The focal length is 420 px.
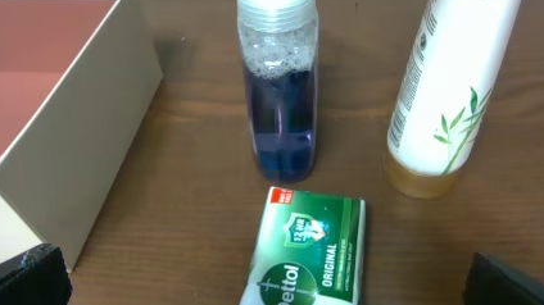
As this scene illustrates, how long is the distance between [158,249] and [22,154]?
0.098 metres

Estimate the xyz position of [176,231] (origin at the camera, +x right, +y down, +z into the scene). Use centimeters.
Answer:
(-6.0, 4.9, 26.3)

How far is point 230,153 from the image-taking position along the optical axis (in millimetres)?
304

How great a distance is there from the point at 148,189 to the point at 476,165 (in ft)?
0.733

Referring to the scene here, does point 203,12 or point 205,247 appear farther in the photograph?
point 203,12

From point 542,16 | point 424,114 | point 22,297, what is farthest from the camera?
point 542,16

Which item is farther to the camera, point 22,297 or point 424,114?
point 424,114

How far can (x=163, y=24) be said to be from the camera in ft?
1.402

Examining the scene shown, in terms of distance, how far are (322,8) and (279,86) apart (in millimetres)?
245

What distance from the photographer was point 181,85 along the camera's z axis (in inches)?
14.11

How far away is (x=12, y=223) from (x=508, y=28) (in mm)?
253

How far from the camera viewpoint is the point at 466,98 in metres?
0.203

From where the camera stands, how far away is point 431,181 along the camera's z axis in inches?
9.89

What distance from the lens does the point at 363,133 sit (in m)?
0.309

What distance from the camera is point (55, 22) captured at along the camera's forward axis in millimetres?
333

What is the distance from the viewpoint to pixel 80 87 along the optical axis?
23.8cm

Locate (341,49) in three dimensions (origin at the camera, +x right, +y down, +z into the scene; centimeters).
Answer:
(6.4, -9.5, 38.0)

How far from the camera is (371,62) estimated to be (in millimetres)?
365

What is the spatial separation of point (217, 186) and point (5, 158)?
132 mm

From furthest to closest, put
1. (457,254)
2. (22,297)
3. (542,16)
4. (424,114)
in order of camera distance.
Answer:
(542,16) → (457,254) → (424,114) → (22,297)

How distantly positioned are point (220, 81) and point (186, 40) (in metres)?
0.078

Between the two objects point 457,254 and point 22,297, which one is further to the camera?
point 457,254

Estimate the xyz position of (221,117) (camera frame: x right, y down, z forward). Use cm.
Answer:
(-4.0, -2.8, 32.9)
